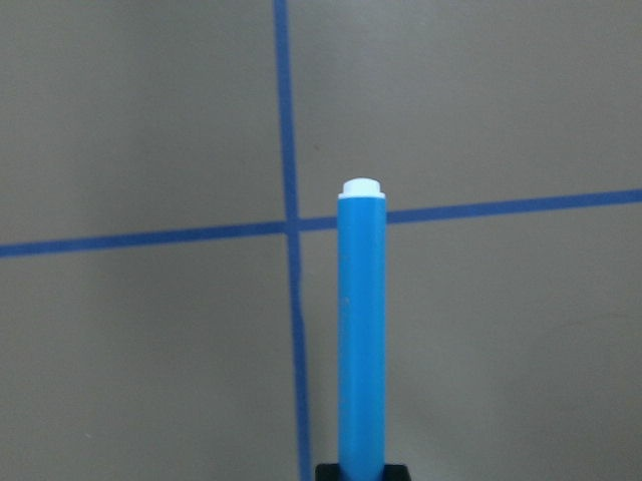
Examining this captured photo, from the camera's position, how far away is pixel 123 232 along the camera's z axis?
343 mm

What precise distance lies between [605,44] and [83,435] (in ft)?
1.580

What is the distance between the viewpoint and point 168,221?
0.342m

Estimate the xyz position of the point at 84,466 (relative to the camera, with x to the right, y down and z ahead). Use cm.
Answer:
(-18.4, 17.8, 35.9)

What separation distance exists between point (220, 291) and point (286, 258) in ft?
0.182

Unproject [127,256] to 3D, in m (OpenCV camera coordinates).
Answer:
(-0.144, 0.013, 0.345)

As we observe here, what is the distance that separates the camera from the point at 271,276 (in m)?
0.343

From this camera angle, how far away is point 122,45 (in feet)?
1.092

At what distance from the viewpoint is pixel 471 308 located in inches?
13.43

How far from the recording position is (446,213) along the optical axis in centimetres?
33.6

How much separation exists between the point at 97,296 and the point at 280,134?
183 millimetres

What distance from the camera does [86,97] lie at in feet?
1.104

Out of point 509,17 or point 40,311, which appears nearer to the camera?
point 509,17

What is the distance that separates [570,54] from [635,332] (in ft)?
0.680

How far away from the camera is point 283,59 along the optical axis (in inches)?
13.03

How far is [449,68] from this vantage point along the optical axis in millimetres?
328

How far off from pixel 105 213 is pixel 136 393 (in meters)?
0.138

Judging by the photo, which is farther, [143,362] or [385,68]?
[143,362]

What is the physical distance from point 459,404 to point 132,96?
33.2 centimetres

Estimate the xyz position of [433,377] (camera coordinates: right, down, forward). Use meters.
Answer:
(0.084, 0.104, 0.346)
